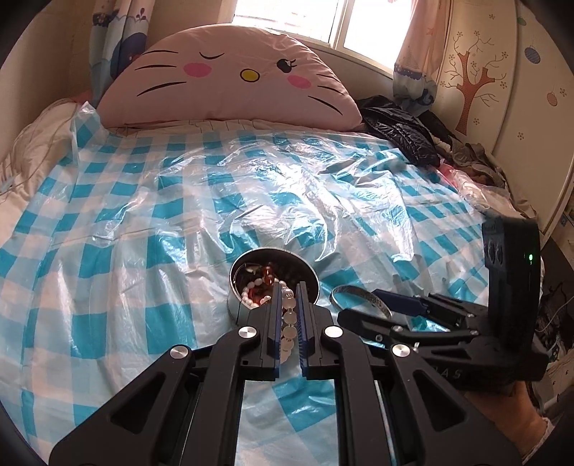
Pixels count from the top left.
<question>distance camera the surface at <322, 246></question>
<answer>~32.0 centimetres</answer>
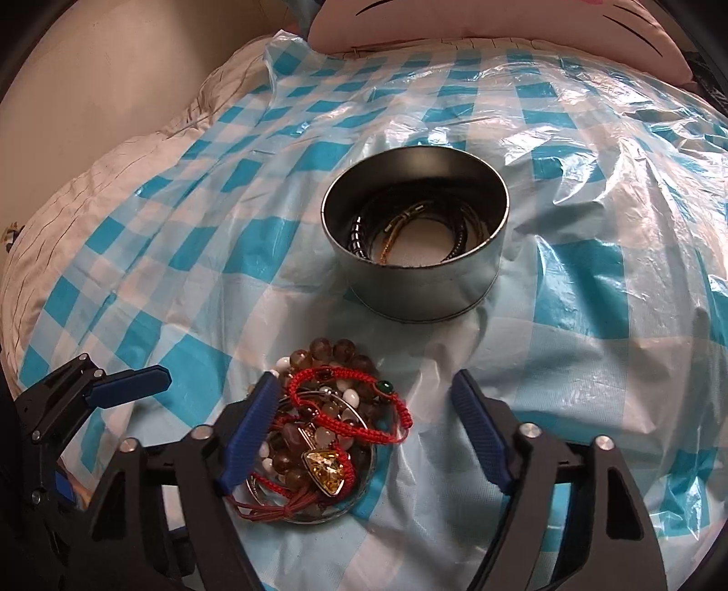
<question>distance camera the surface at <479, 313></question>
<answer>~13.5 centimetres</answer>
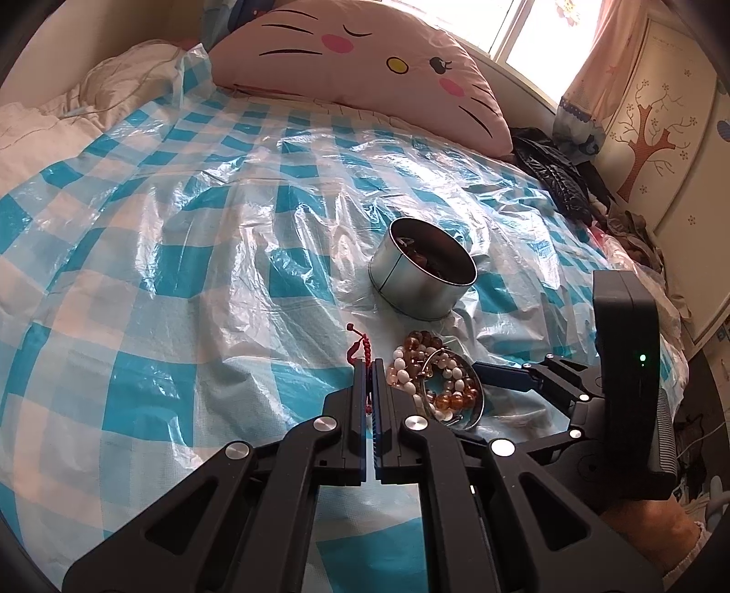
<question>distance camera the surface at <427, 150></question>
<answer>~68.0 centimetres</answer>
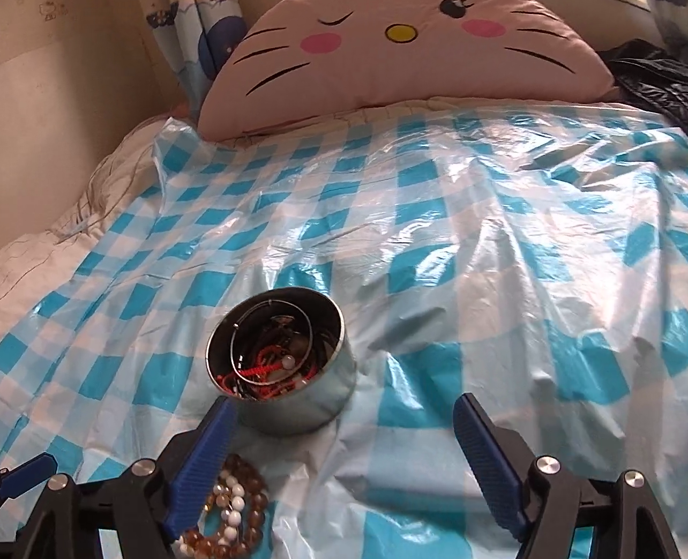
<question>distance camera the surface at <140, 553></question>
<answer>~3.7 centimetres</answer>
